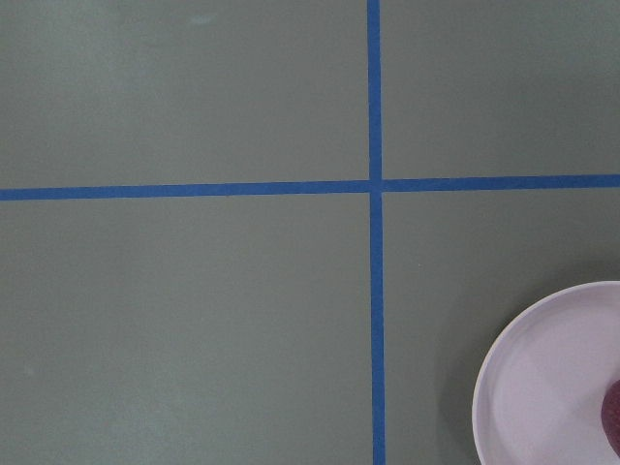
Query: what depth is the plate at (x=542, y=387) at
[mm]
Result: 347
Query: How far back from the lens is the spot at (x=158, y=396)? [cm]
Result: 38.5
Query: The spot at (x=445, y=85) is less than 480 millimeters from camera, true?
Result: yes
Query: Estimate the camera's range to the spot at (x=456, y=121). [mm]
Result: 357
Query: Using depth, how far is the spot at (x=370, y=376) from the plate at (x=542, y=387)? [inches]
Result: 5.2
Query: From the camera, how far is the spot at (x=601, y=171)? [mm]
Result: 346
